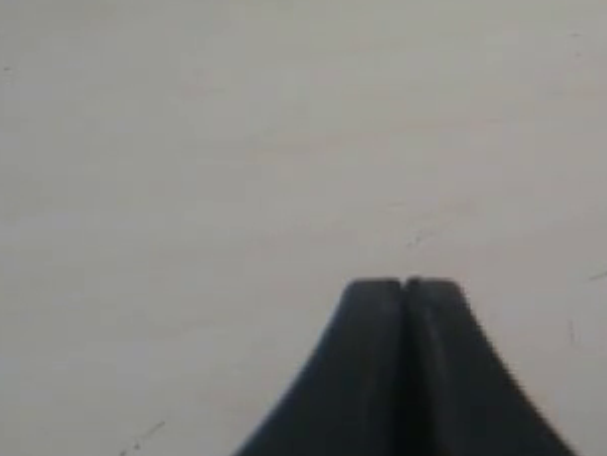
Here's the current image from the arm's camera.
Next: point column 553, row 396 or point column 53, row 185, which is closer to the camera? Point column 553, row 396
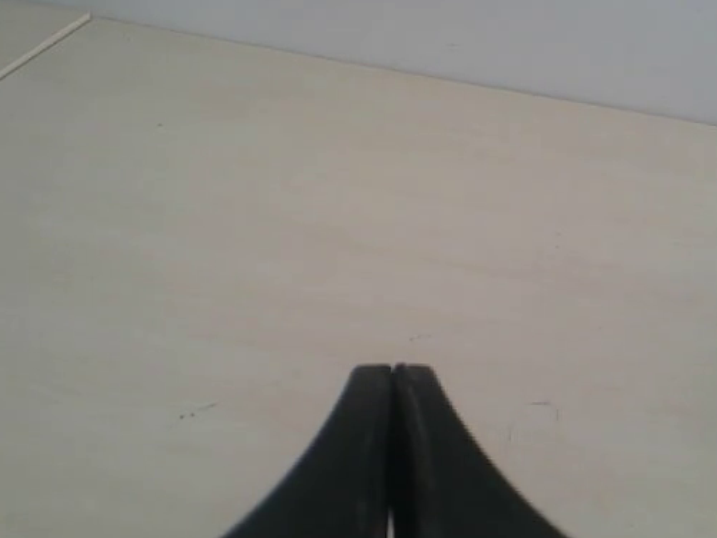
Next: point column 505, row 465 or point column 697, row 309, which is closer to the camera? Point column 505, row 465
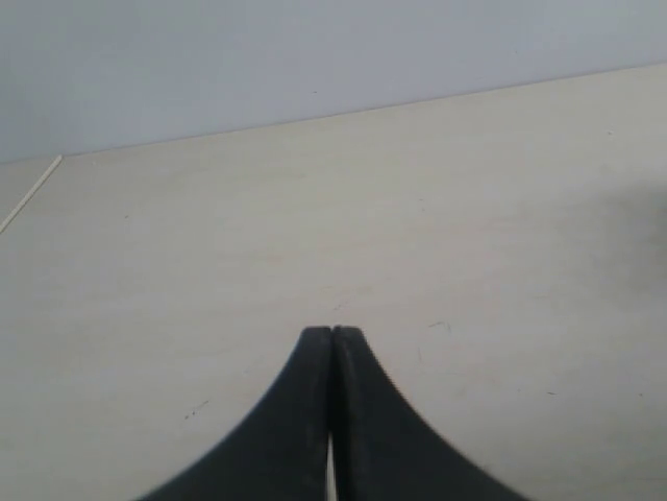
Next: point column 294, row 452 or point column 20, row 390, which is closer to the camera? Point column 294, row 452
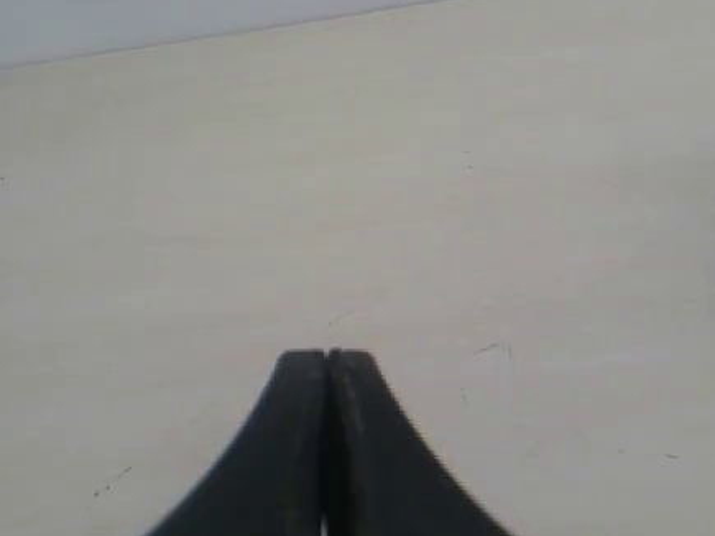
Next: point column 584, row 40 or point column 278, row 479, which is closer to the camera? Point column 278, row 479
